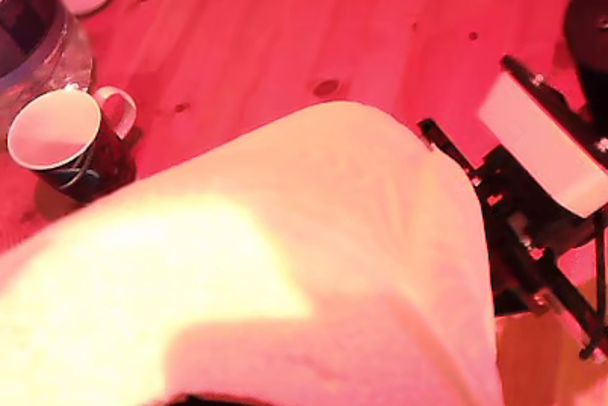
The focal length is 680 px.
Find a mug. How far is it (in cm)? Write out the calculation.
Position in the image: (61, 137)
Edges: (71, 87), (71, 197)
Apparent span = 197 - 87 = 110 px
Physical span ~ 9.7 cm
Distance from the camera = focal length * physical span / apparent span = 680 * 9.7 / 110 = 60.0 cm
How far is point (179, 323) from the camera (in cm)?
8.9
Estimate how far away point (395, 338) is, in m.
0.09
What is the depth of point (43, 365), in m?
0.09
